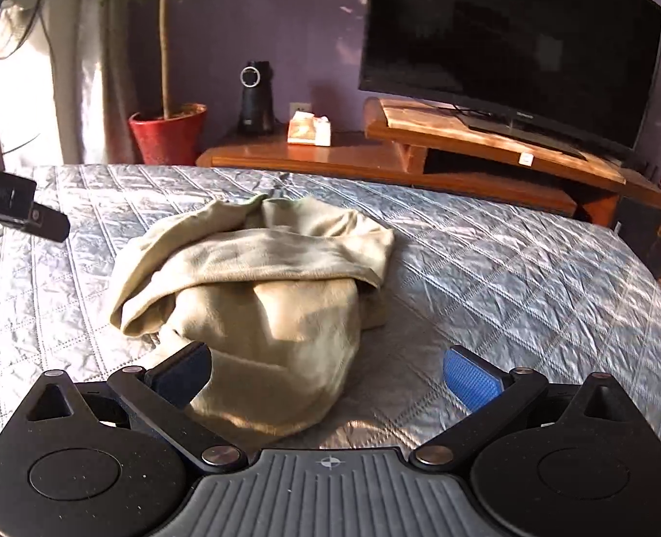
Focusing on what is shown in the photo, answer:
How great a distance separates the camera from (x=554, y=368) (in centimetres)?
26.7

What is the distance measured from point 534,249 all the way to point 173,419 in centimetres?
46.4

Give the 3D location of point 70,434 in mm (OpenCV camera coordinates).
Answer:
(-51, 33, 52)

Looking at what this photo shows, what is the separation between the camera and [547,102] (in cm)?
90.0

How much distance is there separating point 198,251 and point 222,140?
874 mm

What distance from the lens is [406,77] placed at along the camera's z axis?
90.6 cm

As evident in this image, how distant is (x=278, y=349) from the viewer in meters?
0.219

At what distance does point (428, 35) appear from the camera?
82.6cm

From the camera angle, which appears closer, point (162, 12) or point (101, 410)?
point (101, 410)

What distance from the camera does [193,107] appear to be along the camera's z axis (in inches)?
40.09

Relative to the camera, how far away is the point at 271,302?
0.246 metres

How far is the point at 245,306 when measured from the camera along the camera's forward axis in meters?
0.241

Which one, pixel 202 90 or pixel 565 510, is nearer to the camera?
pixel 565 510

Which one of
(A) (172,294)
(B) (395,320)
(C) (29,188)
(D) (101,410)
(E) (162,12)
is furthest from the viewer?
(E) (162,12)

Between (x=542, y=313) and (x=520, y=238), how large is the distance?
14.8cm

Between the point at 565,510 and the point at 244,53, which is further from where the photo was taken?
the point at 244,53

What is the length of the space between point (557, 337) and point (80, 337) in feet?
1.418

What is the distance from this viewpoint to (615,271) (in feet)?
1.329

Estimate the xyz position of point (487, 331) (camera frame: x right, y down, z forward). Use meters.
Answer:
(0.141, 0.057, 0.300)

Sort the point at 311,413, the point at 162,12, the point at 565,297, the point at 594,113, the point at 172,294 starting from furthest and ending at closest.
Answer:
the point at 594,113, the point at 162,12, the point at 565,297, the point at 172,294, the point at 311,413

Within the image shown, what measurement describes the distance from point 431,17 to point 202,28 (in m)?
0.793

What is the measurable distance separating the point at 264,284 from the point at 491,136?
0.876m

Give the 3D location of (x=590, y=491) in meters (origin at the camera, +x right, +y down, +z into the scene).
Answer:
(0.042, 0.036, 0.038)
